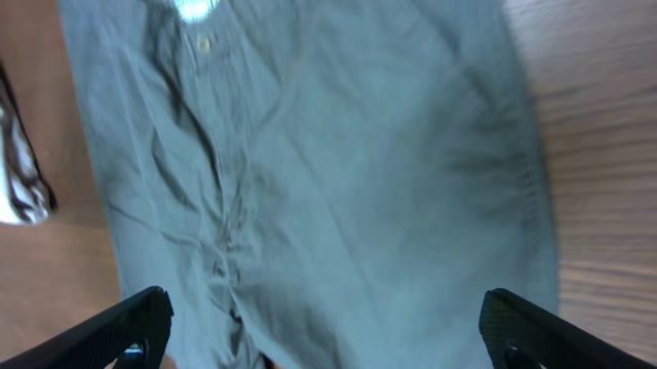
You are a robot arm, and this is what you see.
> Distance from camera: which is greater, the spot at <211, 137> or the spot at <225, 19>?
the spot at <211, 137>
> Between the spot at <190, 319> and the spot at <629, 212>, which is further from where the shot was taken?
the spot at <190, 319>
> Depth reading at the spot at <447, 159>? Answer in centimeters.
~24.5 centimetres
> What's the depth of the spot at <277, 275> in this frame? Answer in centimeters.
~35.9 centimetres
